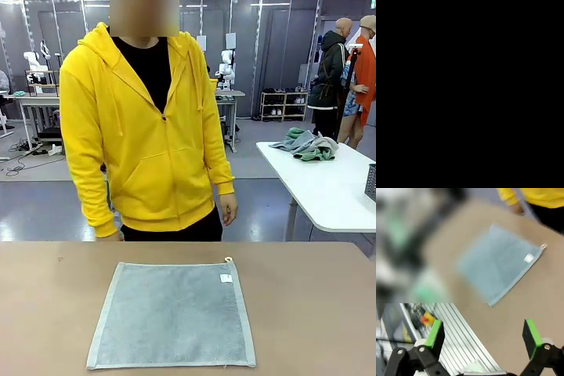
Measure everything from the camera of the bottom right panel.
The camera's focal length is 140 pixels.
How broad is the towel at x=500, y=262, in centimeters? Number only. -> 33.3
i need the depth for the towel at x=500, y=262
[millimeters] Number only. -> 657
